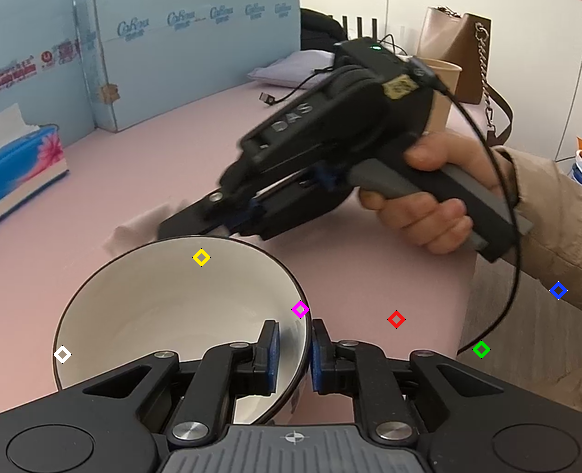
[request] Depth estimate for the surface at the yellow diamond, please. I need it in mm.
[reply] 166 mm
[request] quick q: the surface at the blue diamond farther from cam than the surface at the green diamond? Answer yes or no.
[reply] No
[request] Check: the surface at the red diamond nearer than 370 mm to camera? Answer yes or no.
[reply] Yes
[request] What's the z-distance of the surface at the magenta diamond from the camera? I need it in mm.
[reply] 135 mm
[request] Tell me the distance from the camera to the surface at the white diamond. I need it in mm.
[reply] 123 mm
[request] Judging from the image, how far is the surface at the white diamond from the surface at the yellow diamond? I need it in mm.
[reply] 83 mm
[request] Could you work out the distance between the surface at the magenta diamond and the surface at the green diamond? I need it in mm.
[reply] 1048 mm
